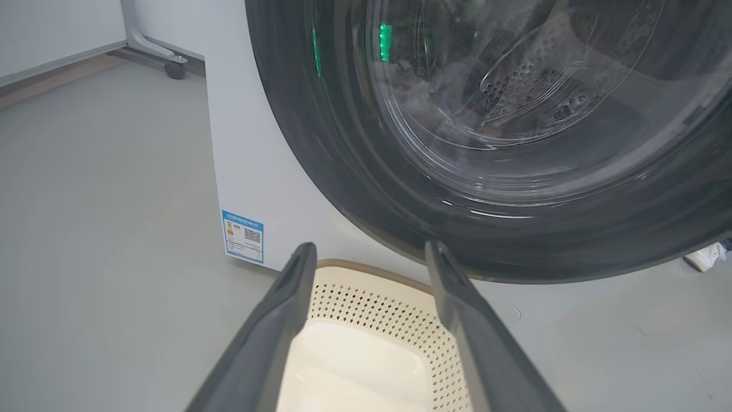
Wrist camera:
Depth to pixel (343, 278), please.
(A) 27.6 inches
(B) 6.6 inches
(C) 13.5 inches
(C)
